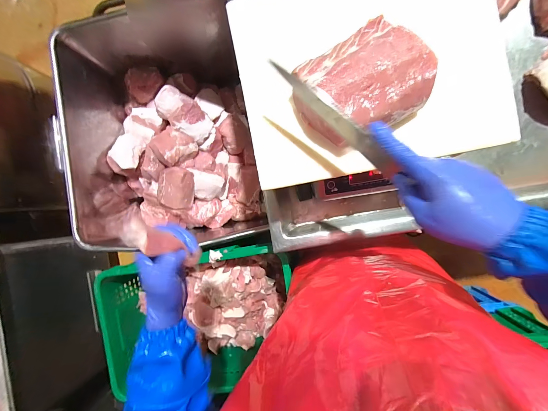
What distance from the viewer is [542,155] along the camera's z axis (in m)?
0.473

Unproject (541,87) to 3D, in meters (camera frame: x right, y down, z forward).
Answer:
(0.479, -0.211, 0.446)

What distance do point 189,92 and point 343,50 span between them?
84.6cm

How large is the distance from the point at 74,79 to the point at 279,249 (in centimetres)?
83.7

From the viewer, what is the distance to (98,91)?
34.78 inches

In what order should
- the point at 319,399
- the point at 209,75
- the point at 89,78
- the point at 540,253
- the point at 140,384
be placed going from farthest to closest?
the point at 209,75 → the point at 89,78 → the point at 140,384 → the point at 540,253 → the point at 319,399

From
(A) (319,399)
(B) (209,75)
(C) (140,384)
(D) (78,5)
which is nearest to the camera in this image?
(A) (319,399)

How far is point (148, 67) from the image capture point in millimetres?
936

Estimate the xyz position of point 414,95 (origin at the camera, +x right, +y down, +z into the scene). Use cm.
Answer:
(18.2, -14.2, 32.2)

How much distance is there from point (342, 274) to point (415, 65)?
294 millimetres

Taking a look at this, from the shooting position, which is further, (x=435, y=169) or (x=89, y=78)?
(x=89, y=78)

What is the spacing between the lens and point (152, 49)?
1.010 meters

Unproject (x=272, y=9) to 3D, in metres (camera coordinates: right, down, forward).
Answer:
(-0.002, -0.325, 0.413)

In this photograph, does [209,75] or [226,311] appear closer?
[226,311]

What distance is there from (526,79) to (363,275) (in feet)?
1.628

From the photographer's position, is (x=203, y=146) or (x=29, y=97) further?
(x=29, y=97)

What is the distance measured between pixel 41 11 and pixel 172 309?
6.121 feet

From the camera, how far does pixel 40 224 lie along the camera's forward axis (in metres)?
1.091

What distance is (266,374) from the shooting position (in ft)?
0.695

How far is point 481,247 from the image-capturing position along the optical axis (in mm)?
233

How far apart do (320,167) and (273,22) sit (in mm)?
255

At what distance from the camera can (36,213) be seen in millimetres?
1057

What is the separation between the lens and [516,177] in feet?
1.570
